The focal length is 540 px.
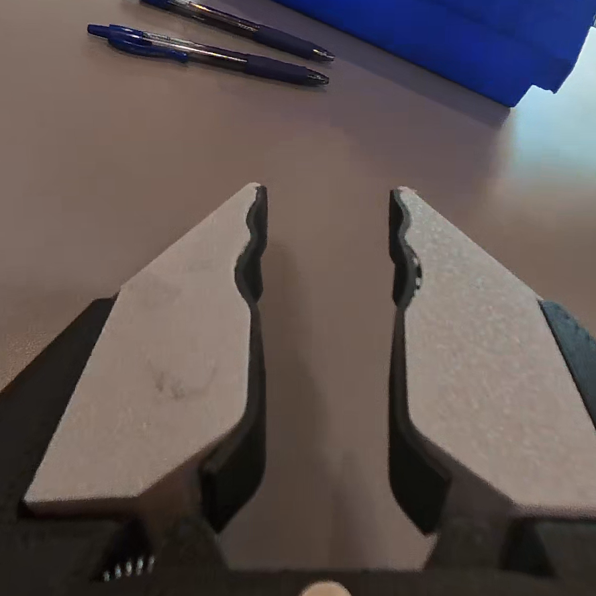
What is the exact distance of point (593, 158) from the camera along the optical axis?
395 mm

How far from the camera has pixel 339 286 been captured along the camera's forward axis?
0.777 feet

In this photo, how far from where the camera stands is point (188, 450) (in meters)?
0.072

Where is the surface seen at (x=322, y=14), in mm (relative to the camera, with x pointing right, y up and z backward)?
(20, 219, -394)

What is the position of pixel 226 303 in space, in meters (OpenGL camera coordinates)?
(-0.012, 0.000, -0.095)

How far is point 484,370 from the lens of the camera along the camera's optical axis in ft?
0.264

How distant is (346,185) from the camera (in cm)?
28.3

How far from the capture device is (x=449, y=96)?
388 millimetres

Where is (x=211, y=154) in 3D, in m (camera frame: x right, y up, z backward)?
(-0.042, 0.073, -0.268)

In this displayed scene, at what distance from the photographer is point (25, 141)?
23.8 centimetres

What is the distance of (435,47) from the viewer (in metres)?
0.386

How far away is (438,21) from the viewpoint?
37.0 cm
